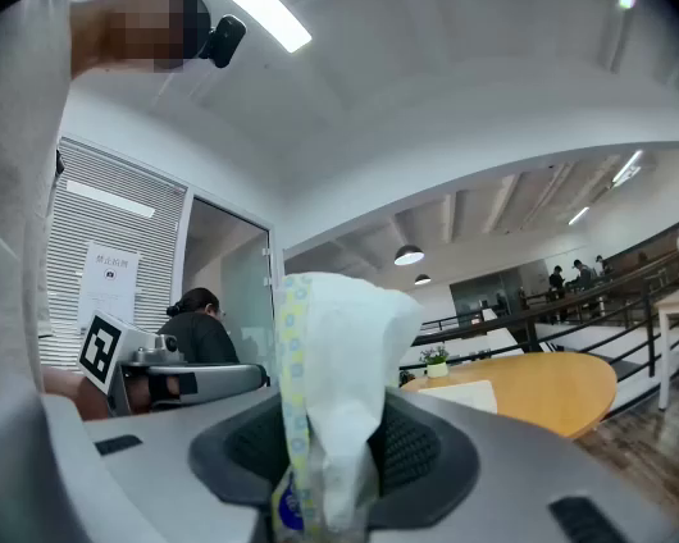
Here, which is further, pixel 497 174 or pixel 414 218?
pixel 414 218

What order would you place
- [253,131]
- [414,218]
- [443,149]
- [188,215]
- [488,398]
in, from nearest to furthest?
[488,398] < [188,215] < [443,149] < [253,131] < [414,218]

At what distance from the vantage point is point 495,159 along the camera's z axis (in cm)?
116.5

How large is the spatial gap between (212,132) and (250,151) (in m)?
0.485

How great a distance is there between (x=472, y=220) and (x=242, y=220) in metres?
5.382

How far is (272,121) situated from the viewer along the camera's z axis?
6.005 feet

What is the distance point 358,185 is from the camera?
173.7cm

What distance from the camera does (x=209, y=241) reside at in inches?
50.54

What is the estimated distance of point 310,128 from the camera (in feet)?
6.638

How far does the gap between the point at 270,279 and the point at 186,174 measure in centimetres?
112.8

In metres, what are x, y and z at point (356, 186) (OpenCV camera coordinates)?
(0.161, -0.793, 1.741)

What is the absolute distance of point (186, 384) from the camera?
4.60 inches

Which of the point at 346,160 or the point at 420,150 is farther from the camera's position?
the point at 346,160

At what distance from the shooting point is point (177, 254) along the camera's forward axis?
39.57 inches

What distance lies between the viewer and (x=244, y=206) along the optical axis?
1.640m

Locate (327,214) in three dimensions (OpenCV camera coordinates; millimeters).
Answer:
(-114, -543, 1816)

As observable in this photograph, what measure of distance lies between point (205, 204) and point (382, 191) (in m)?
1.430
